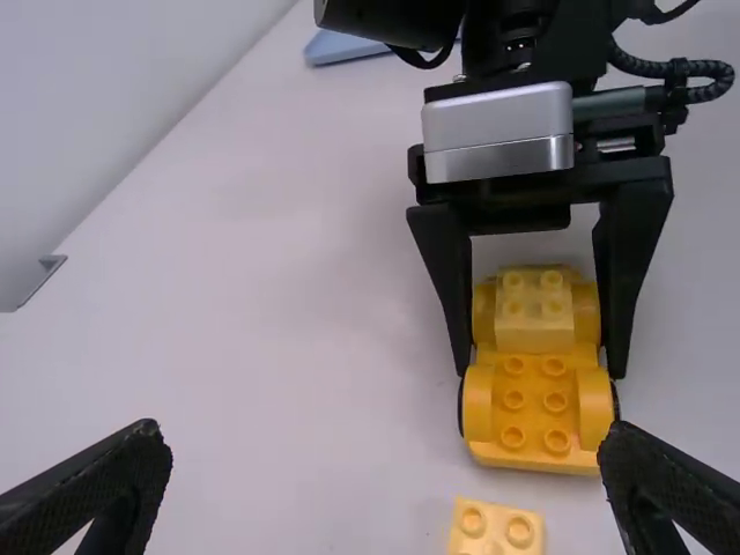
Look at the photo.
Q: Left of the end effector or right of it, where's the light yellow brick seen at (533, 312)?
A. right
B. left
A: A.
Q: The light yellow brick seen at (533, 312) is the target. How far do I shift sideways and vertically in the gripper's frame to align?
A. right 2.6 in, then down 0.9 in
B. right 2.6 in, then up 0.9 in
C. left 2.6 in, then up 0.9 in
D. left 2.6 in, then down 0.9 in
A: A.
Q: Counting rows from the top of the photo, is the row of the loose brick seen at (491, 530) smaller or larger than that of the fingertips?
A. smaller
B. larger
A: B.
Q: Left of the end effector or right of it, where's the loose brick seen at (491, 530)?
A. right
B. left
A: A.
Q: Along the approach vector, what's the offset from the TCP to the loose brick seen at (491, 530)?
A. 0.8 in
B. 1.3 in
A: B.
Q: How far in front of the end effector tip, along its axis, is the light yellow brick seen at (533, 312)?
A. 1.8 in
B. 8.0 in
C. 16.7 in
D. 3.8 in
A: D.
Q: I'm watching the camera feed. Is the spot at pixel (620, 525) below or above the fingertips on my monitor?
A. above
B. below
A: B.
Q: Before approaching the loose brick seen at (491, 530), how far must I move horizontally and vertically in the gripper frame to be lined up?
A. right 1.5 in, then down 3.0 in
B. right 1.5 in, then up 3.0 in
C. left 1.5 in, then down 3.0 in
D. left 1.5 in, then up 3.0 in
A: A.
